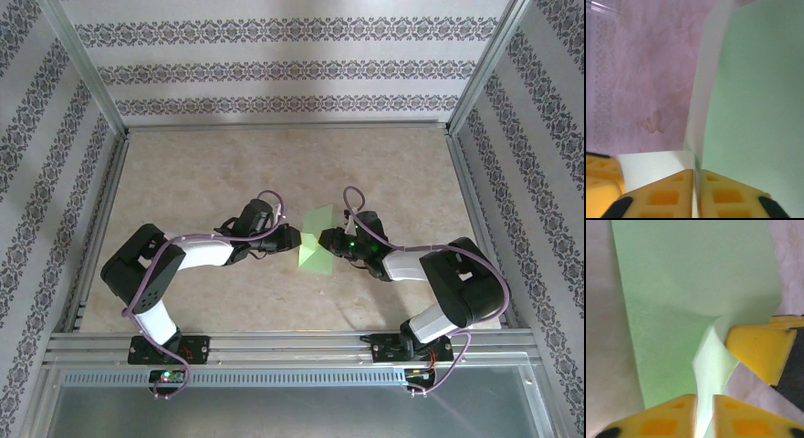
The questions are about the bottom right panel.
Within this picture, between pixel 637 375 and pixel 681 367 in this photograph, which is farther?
pixel 681 367

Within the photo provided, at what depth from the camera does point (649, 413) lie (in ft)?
0.245

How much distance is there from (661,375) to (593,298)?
6.5cm

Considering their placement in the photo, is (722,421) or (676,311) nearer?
(722,421)

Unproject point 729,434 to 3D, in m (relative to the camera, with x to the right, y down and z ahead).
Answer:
(0.009, 0.029, 0.061)

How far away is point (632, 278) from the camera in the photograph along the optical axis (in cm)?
13.4

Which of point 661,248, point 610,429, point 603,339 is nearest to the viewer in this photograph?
point 610,429

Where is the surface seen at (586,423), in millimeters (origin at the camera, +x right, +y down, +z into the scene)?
(-56, 49, 115)

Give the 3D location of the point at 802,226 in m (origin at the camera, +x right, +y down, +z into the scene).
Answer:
(0.185, -0.176, 0.365)

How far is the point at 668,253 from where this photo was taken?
0.152 meters

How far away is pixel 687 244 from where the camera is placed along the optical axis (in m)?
0.162

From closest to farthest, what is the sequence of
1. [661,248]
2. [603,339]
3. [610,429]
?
[610,429] < [603,339] < [661,248]

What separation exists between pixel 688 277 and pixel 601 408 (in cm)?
10.1

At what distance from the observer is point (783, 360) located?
0.119 m

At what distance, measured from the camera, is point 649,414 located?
2.89 inches

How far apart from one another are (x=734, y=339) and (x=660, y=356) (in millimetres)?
50

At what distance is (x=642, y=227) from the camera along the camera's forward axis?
139 millimetres

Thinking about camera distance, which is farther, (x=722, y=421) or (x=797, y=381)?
(x=797, y=381)

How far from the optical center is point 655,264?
14.5cm

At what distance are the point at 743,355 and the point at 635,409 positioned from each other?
74 millimetres

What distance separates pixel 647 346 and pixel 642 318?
0.061 ft

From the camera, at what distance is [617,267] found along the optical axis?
0.417ft

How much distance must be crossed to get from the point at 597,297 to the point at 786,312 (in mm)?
266
